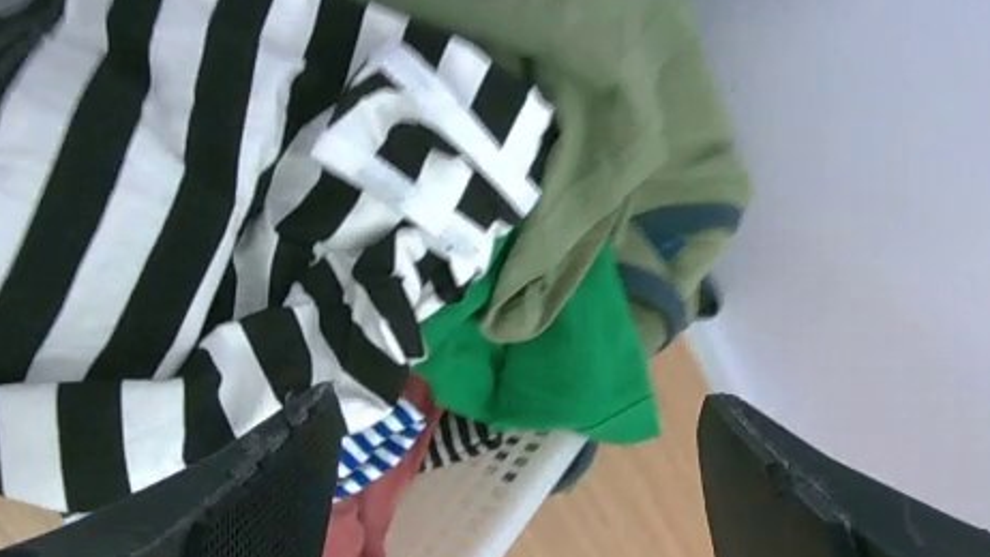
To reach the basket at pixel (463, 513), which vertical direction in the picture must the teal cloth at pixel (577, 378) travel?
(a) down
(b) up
(a) down
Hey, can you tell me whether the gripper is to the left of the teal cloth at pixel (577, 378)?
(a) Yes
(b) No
(a) Yes
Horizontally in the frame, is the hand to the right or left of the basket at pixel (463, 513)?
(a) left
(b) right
(b) right
